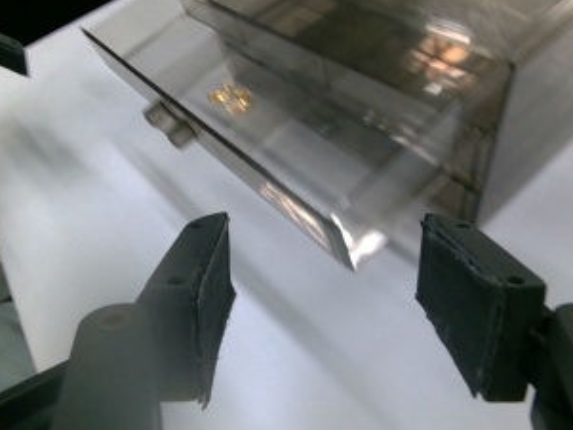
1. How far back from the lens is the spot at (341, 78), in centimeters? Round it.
23cm
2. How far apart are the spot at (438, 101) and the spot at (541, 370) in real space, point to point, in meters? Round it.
0.14m
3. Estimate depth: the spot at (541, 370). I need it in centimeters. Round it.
7cm
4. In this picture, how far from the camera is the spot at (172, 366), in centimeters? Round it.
7cm
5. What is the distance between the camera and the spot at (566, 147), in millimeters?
233mm
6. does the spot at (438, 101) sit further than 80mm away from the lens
yes
